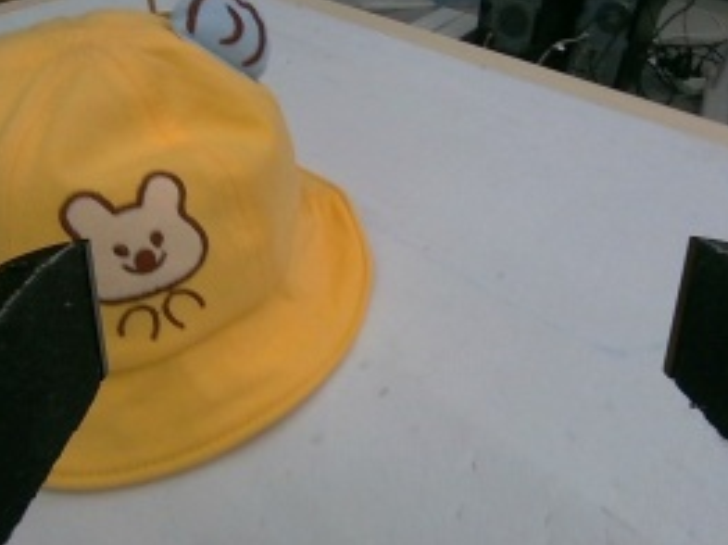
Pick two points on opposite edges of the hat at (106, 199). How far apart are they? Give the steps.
True size ~ 16.7 cm
Edges: (70, 18), (161, 474)
Size in the image = sqrt((161 - 70)**2 + (474 - 18)**2) = 465 px
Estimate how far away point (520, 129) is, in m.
0.385
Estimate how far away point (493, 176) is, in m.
0.347
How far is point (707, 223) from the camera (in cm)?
31.0
